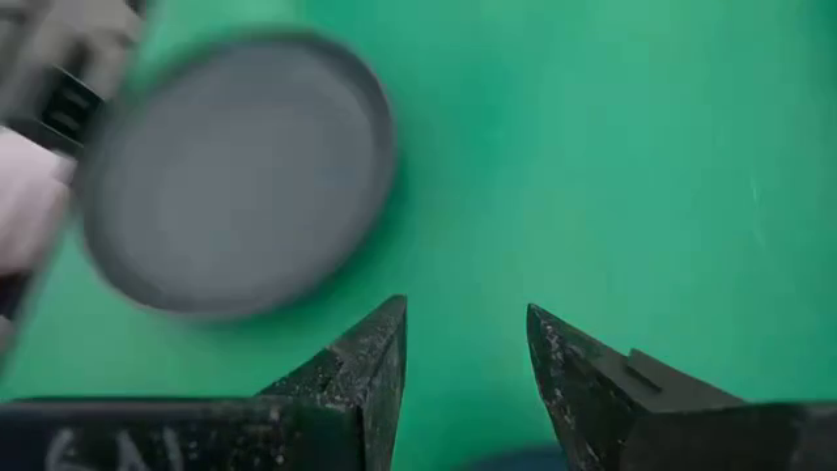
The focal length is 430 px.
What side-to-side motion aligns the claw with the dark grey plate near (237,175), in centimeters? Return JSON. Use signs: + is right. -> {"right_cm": -12}
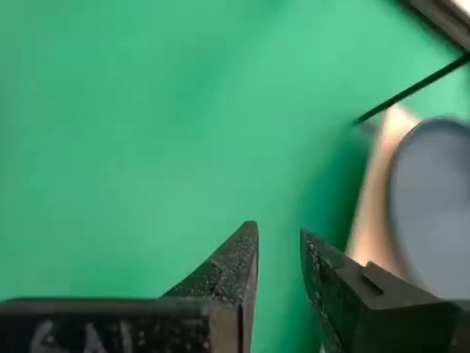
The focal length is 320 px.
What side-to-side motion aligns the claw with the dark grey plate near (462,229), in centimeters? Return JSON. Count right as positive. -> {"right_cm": 21}
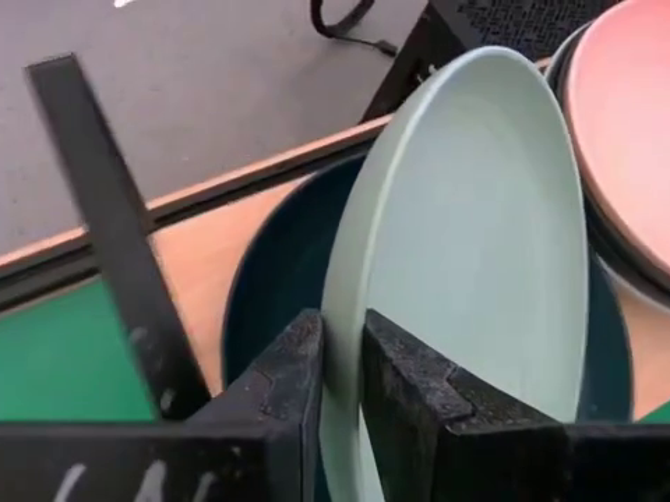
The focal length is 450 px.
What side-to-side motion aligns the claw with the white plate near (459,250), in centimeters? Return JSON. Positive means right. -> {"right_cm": 5}
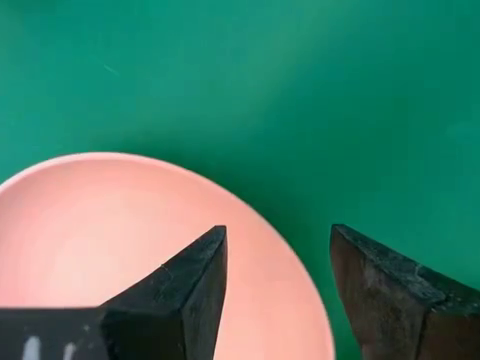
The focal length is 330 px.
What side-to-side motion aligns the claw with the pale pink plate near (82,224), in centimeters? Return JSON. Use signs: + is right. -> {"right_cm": -10}
